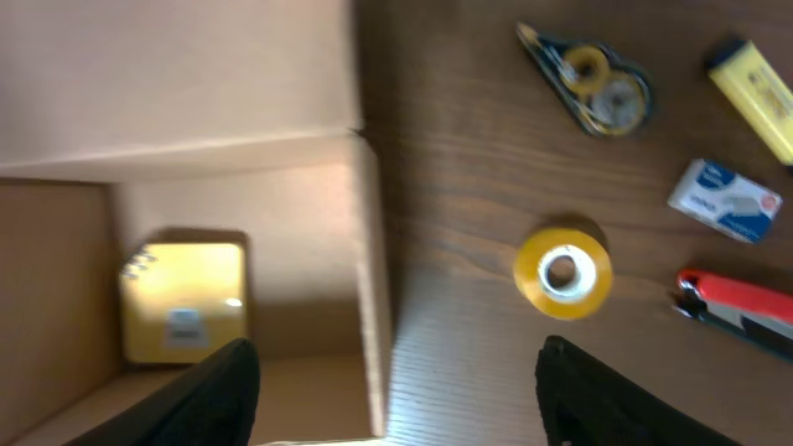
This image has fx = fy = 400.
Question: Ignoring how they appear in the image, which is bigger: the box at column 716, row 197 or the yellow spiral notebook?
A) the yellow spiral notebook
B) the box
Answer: A

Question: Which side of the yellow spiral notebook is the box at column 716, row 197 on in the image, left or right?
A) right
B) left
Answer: A

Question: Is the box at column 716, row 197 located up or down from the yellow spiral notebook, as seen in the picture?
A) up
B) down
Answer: A

